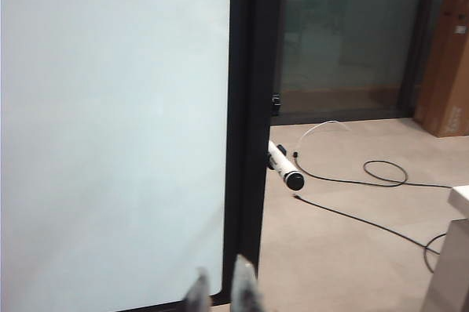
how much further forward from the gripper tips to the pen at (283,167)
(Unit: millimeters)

185 millimeters

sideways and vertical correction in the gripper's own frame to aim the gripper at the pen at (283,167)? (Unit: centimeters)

Right by 2.8 centimeters, then down by 9.5 centimeters

